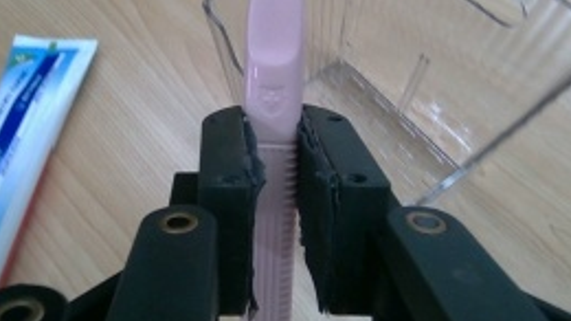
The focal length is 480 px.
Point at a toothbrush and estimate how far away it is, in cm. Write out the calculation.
Position in the image: (273, 82)
Endpoints: (248, 118), (297, 119)
Span in the image = sqrt((297 - 248)**2 + (119 - 118)**2) = 49 px
Actual span ~ 1.0 cm
Distance from the camera = focal length * actual span / span in the image = 480 * 1.0 / 49 = 9.8 cm
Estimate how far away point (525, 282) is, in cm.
22.0
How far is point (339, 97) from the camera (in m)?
0.278
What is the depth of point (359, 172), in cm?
7.9
